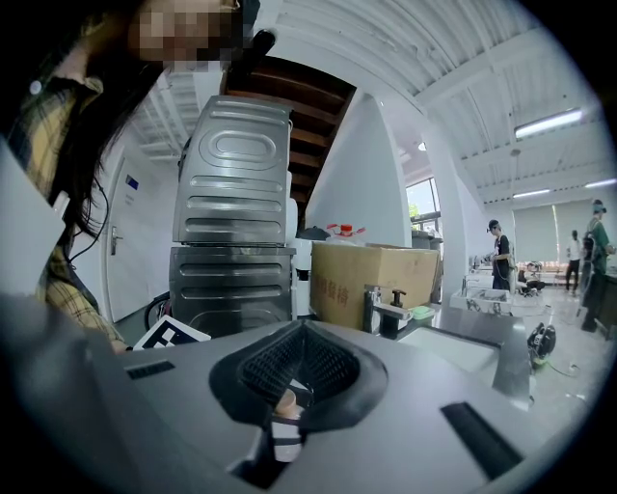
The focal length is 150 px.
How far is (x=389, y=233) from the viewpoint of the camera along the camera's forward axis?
97.0 cm

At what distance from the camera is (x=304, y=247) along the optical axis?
4.304 feet

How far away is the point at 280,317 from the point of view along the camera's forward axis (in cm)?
59.6

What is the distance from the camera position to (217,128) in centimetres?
50.0

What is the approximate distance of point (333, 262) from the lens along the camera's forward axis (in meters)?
0.696

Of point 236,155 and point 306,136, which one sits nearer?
point 236,155

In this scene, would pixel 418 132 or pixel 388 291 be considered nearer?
pixel 388 291

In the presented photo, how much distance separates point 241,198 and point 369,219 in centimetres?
98.3

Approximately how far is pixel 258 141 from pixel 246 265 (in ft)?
1.884

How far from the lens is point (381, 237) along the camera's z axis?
103.7 centimetres

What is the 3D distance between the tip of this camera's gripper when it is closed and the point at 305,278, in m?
1.226

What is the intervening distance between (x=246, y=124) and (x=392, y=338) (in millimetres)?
1063

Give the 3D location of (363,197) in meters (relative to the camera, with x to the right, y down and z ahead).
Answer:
(0.500, -0.451, 1.192)

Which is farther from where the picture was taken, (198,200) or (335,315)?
(335,315)

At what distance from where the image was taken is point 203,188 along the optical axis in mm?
488

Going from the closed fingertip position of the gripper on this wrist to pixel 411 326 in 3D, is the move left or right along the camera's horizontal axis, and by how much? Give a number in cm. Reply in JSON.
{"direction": "right", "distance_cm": 38.2}

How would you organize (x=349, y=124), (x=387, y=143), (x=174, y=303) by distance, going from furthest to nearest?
(x=349, y=124) → (x=387, y=143) → (x=174, y=303)

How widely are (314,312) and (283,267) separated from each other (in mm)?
476

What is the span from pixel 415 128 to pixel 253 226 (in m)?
2.333

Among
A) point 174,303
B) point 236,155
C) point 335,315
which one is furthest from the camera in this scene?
point 335,315

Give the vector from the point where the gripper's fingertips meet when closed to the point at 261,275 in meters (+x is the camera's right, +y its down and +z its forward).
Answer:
(-0.177, 0.056, 0.466)

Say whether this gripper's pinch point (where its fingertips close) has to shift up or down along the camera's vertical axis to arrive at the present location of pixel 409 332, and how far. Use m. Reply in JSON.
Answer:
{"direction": "down", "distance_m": 0.231}

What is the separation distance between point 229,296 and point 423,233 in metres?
1.522

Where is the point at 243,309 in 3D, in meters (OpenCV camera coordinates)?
(-0.257, 0.245, 0.538)

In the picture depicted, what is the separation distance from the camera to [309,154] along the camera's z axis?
1.622 m

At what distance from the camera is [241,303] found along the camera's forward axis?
1.762 feet

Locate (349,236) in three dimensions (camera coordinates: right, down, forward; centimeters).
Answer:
(22.4, -6.2, 75.0)
